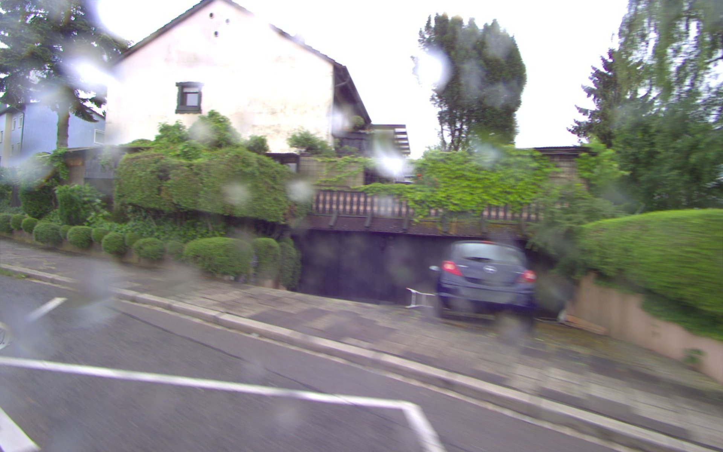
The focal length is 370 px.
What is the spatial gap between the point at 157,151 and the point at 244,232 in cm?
279

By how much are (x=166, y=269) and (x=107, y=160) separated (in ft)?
12.7

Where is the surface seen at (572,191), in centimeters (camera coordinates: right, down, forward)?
(484, -100, 858)

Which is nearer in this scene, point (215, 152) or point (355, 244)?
point (215, 152)

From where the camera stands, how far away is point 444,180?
1079 centimetres

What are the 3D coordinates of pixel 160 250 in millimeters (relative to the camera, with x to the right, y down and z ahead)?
(-4544, 302, 8316)

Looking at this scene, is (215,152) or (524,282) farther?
(215,152)

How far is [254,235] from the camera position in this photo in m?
10.2

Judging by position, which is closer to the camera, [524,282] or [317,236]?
[524,282]

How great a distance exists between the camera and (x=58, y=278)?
21.1 feet

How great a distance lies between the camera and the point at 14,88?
19.9 m

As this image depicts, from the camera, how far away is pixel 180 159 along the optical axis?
350 inches

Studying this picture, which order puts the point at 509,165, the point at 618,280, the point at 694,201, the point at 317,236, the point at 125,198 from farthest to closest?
the point at 694,201, the point at 317,236, the point at 509,165, the point at 125,198, the point at 618,280

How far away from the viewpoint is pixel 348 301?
11343 mm

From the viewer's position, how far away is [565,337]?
6.40 metres

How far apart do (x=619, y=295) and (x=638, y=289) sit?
0.47m

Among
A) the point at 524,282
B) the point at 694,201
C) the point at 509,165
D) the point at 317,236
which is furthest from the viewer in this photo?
the point at 694,201

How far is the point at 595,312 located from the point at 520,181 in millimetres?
3782

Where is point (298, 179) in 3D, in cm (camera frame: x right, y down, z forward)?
(-188, -156, 1073)

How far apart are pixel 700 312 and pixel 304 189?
8891 mm

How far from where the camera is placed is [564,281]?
31.6ft

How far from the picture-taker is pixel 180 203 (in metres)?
8.18

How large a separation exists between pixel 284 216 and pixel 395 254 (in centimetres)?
368
